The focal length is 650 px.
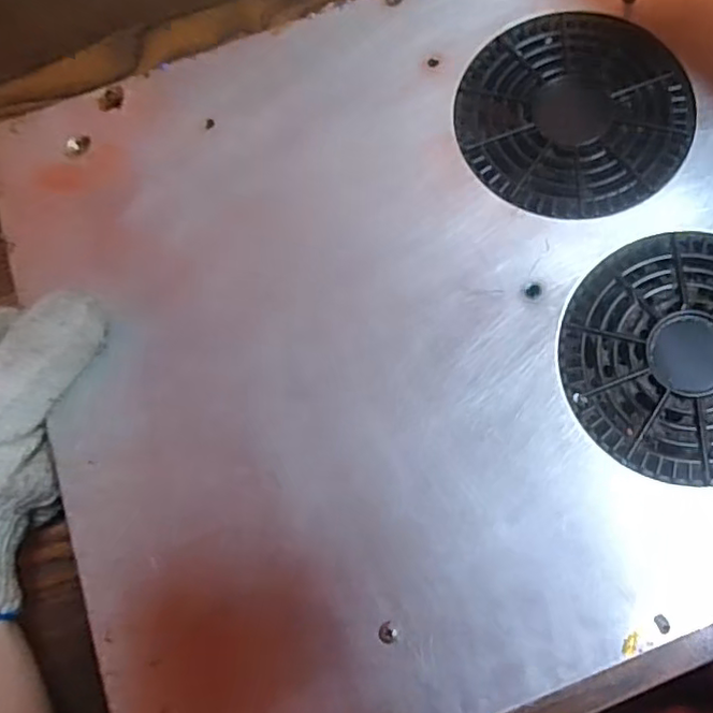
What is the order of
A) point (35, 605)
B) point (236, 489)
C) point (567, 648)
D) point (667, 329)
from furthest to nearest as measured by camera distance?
point (35, 605) → point (236, 489) → point (667, 329) → point (567, 648)

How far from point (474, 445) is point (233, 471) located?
10.2 cm

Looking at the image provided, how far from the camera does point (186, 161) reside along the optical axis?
341mm

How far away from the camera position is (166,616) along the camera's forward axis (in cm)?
27.9

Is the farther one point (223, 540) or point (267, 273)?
point (267, 273)

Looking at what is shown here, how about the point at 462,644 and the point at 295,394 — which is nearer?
the point at 462,644

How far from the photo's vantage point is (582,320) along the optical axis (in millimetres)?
270

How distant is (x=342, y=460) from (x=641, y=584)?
133 millimetres

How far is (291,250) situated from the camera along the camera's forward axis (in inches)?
12.43

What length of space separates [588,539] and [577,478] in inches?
0.98

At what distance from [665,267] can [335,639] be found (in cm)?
20.8

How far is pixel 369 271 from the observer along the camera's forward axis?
0.304 meters

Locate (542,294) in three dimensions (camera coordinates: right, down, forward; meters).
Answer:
(0.083, -0.027, 0.277)

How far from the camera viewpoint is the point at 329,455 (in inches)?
11.19

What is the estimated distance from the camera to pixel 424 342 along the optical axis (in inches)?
11.21

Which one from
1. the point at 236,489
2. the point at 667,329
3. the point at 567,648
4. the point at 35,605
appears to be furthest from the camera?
the point at 35,605

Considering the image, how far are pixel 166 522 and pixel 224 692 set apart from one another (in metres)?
0.072

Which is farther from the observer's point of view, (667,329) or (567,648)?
(667,329)

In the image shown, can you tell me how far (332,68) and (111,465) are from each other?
0.687 ft

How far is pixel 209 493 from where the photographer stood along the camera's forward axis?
29.3cm

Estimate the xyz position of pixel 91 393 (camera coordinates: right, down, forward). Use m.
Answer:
(-0.108, 0.018, 0.318)

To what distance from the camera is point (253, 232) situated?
12.72 inches

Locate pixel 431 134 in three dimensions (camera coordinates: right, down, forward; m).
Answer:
(0.038, -0.104, 0.315)
